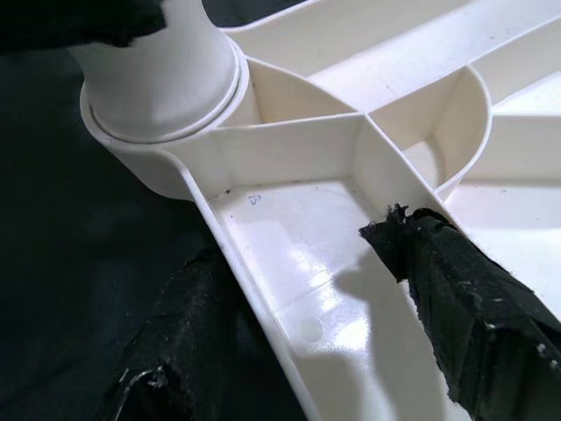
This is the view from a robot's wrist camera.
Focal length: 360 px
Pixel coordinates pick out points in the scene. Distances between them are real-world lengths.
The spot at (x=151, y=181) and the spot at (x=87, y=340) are 5.4cm apart.
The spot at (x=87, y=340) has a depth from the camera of 11.1cm.
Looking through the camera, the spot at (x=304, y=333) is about 11.1cm away.
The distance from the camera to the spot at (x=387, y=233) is 9.7cm.
